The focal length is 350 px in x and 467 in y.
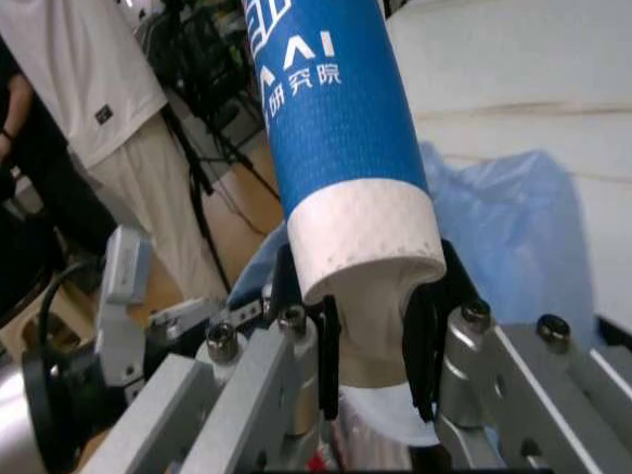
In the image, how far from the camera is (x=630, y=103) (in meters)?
0.342

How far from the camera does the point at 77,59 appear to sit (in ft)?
3.063

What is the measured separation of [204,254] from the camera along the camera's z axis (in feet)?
4.179

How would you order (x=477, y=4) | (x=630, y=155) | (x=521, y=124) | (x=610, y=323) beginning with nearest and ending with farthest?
(x=610, y=323) < (x=630, y=155) < (x=521, y=124) < (x=477, y=4)

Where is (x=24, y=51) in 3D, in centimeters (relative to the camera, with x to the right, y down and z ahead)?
(-77.3, -36.8, 91.2)

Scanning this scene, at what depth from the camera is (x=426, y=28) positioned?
0.706m

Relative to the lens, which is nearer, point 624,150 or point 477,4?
point 624,150

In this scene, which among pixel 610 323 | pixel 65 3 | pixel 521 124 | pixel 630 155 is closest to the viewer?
pixel 610 323

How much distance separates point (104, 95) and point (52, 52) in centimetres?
13.8

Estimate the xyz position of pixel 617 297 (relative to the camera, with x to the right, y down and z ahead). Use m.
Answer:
(0.213, 0.032, 0.242)

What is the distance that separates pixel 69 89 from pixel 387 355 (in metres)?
1.145

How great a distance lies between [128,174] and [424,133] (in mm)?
930

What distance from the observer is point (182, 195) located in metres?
1.174

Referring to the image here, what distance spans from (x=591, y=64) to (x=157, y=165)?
42.44 inches

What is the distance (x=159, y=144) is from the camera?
109.4 centimetres

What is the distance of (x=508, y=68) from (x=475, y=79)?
0.044 metres

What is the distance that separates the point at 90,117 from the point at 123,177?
0.493 ft

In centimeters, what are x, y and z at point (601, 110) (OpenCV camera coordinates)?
(29.8, -9.9, 35.6)

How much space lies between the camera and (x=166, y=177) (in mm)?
1121

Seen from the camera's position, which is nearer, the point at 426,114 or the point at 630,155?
the point at 630,155

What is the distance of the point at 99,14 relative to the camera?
3.028 ft

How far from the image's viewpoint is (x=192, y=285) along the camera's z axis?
126.5 centimetres
